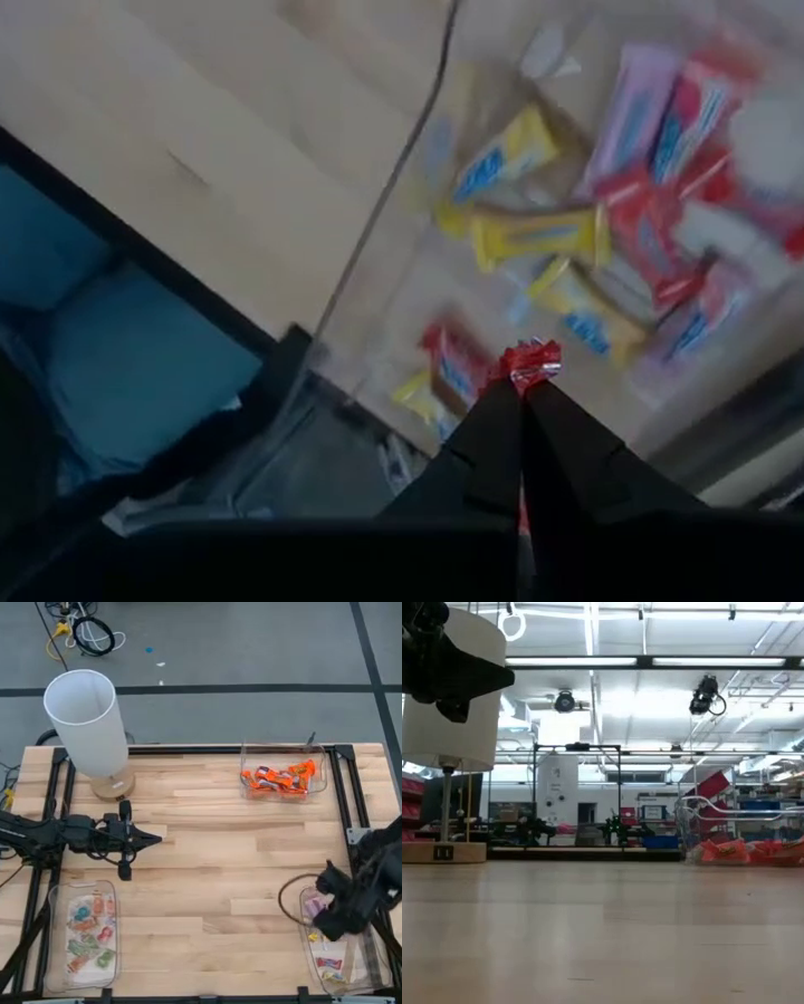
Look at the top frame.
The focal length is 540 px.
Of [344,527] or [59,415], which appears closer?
[344,527]

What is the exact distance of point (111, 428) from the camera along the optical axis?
65.8 centimetres

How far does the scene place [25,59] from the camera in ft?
0.98

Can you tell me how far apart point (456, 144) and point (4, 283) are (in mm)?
628

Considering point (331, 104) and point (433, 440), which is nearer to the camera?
point (331, 104)

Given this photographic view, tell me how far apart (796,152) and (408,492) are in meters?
0.22

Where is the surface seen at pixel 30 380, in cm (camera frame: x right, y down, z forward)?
(-42.5, 9.2, 66.6)

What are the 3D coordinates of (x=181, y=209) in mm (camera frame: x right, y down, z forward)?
(-118, -49, 307)

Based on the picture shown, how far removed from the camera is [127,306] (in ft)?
2.14

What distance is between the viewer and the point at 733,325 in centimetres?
23.2

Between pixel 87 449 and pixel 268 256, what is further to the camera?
pixel 87 449

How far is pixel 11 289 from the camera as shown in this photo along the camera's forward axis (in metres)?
0.66

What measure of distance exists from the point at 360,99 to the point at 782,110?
0.17 metres

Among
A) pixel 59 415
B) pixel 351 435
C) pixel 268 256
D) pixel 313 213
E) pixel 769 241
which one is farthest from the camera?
pixel 59 415

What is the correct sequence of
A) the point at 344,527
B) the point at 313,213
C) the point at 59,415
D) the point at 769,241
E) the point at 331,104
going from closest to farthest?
the point at 344,527, the point at 769,241, the point at 331,104, the point at 313,213, the point at 59,415

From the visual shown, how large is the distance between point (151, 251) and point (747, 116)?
1.007ft

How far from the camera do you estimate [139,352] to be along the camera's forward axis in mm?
642

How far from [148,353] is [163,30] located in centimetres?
45.2

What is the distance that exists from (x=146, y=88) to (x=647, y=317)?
26.7 centimetres

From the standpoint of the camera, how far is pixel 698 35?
19.4 centimetres

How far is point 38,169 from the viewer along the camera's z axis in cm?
32.6

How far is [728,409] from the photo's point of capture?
9.73 inches

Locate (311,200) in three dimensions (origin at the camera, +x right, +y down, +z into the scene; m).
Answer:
(-0.045, -0.050, 0.278)
